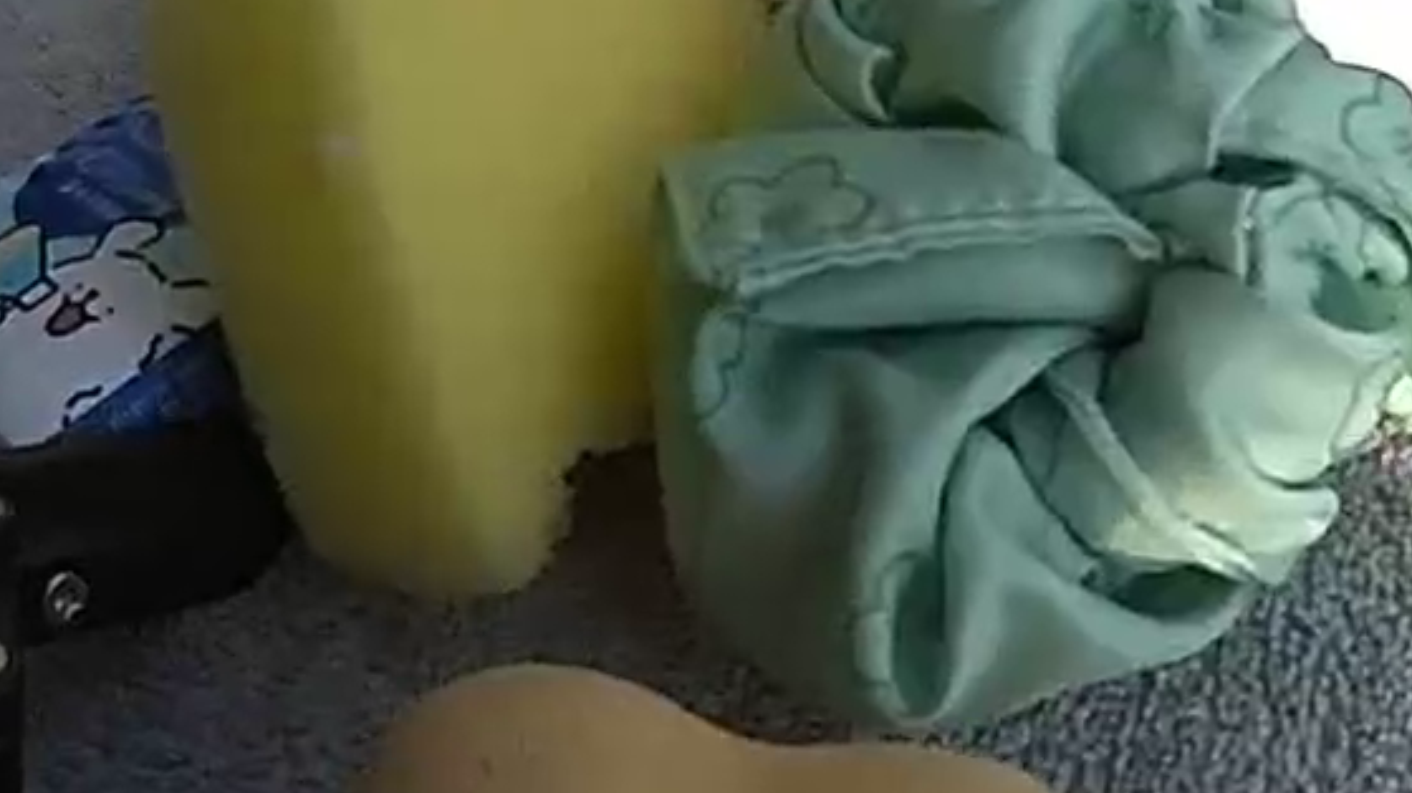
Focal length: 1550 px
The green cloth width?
about 70 mm
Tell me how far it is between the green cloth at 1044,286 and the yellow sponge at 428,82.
about 52 mm
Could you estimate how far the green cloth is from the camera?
about 119 mm
